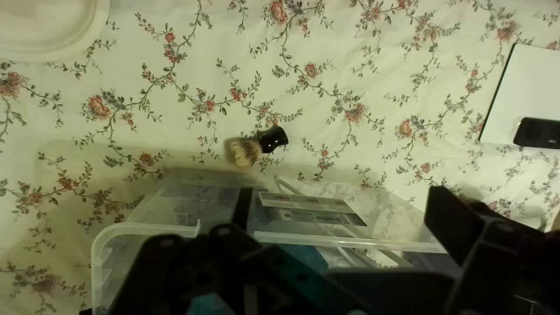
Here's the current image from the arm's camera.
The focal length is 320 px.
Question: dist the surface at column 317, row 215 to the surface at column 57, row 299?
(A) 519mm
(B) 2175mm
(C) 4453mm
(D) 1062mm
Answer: (A)

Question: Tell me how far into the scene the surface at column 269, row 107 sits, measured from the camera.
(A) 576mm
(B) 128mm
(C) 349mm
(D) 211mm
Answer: (A)

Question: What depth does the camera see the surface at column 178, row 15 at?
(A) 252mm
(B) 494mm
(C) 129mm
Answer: (B)

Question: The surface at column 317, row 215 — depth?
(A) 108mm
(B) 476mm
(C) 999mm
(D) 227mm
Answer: (B)

